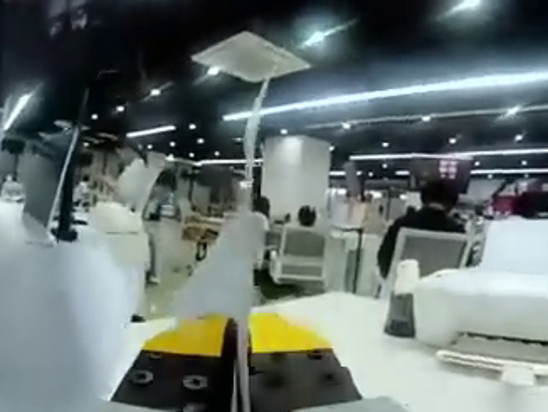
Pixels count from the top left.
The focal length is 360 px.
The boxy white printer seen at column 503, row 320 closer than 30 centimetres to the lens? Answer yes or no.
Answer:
No
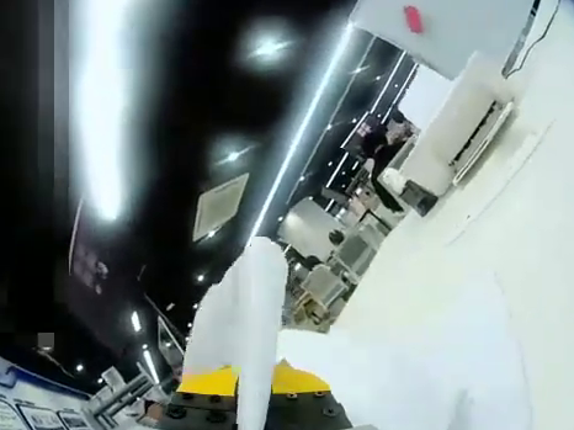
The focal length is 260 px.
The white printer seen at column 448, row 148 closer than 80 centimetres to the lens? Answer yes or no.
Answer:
Yes
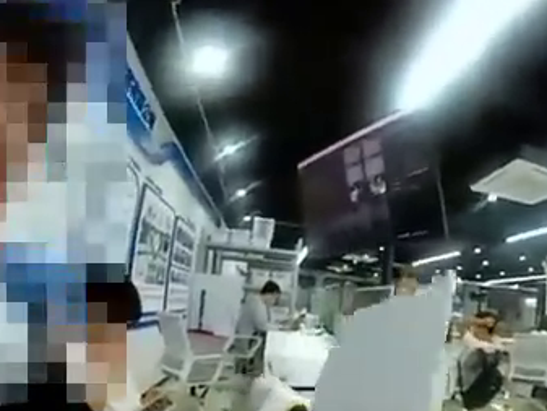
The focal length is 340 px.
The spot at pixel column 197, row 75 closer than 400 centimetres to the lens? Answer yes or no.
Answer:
Yes
